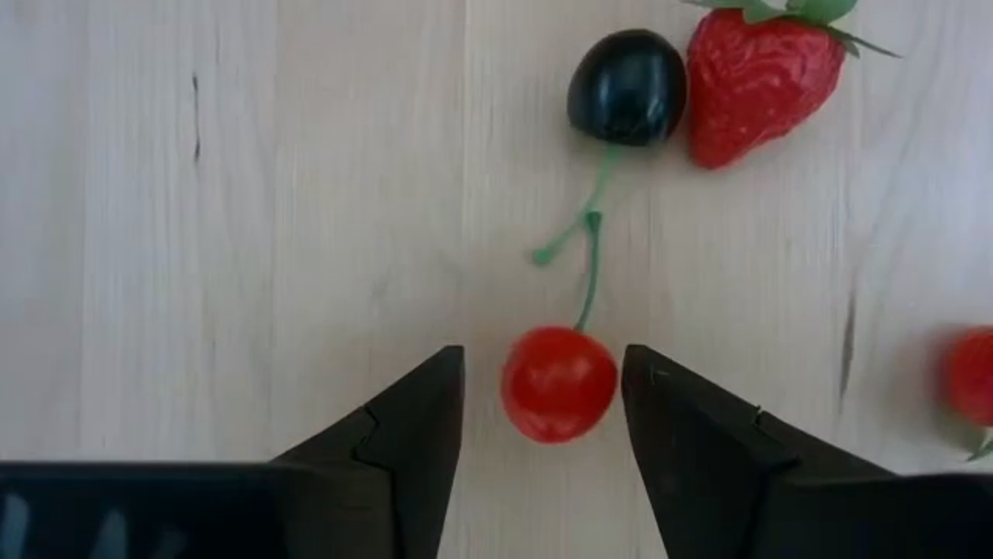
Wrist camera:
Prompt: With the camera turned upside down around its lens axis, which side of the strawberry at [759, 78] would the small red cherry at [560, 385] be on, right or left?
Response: Right.

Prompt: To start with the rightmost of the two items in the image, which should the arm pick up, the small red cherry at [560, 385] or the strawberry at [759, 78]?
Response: The strawberry.

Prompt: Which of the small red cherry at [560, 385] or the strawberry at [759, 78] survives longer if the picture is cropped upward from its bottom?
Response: The strawberry.

